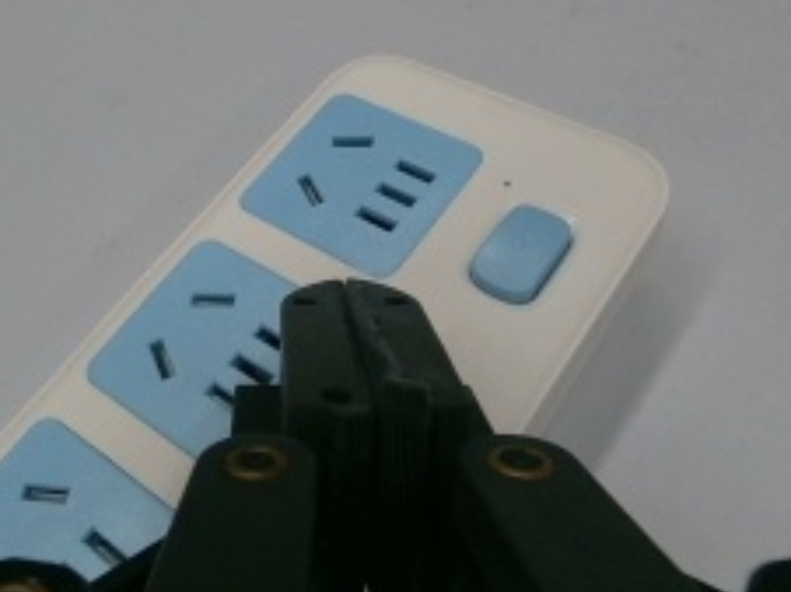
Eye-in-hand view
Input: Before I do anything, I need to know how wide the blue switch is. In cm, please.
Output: ~1.2 cm
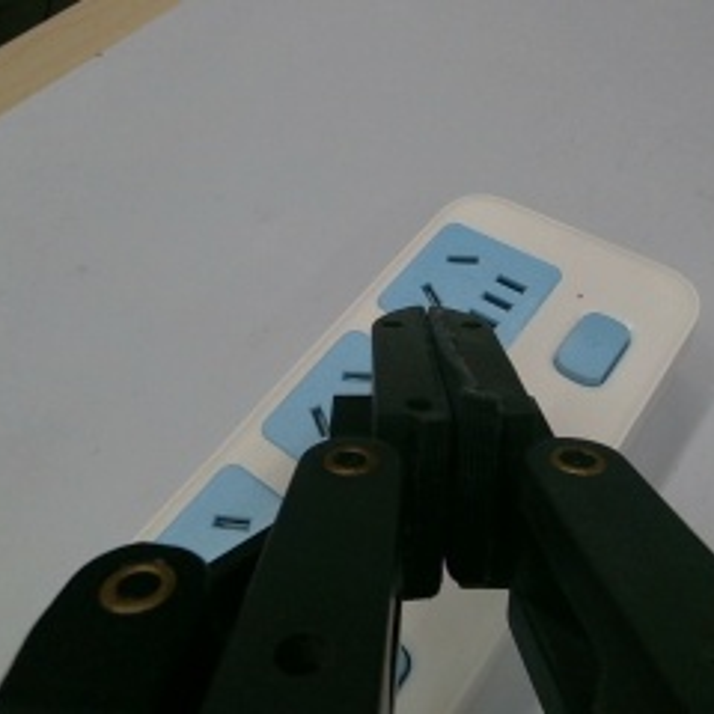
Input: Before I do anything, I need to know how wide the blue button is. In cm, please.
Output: ~1.2 cm
